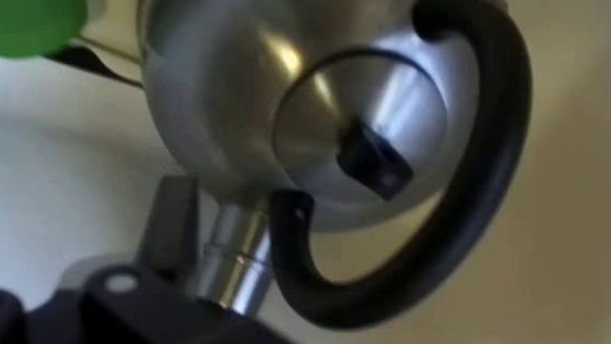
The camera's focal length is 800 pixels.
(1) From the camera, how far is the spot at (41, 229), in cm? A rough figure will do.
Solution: It's about 41 cm away.
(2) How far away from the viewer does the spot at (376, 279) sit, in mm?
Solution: Roughly 280 mm.
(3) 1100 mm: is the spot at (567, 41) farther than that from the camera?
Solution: No
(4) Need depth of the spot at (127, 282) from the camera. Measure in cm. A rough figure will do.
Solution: Maybe 12 cm.
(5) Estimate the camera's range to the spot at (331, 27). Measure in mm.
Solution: It's about 330 mm away.
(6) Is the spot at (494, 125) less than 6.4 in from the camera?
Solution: No
